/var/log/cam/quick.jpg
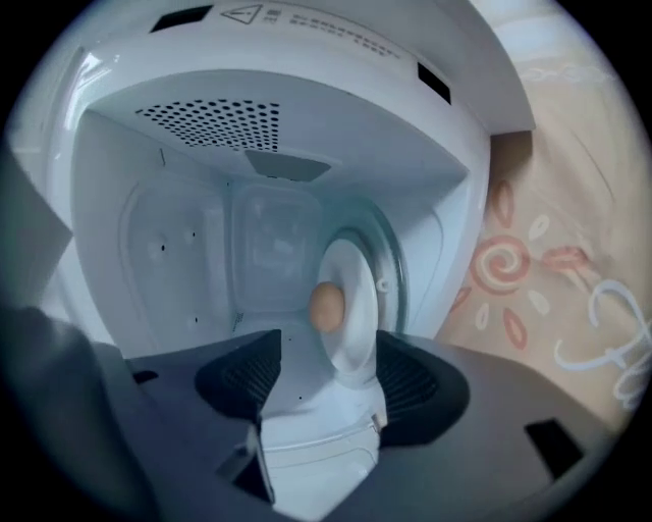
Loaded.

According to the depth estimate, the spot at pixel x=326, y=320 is 165 mm from the camera.
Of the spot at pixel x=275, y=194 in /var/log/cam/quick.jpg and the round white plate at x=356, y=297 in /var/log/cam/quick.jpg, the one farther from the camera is the spot at pixel x=275, y=194 in /var/log/cam/quick.jpg.
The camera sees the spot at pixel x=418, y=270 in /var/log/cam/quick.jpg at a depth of 107 mm.
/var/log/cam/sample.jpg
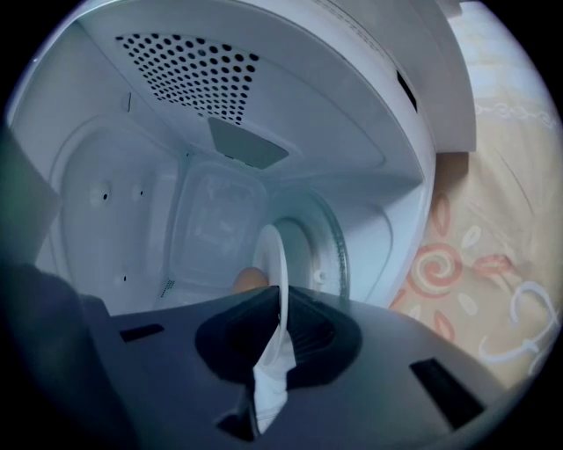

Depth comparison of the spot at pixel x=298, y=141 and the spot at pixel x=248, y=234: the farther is the spot at pixel x=248, y=234.
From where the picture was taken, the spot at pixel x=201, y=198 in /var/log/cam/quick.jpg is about 169 mm away.
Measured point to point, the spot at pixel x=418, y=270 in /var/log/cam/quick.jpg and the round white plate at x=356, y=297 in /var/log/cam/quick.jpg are 68 mm apart.
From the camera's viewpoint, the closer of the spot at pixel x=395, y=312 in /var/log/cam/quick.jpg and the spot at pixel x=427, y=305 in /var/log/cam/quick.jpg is the spot at pixel x=427, y=305 in /var/log/cam/quick.jpg.
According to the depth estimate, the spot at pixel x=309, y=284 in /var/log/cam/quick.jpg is 333 mm from the camera.
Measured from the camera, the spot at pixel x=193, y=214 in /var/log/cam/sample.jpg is 233 mm away.
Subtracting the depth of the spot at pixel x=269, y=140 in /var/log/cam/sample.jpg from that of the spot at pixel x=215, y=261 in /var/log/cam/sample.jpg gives 173 mm.
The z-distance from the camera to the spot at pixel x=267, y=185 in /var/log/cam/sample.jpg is 259 mm.
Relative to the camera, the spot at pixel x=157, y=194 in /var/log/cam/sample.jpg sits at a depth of 157 mm.
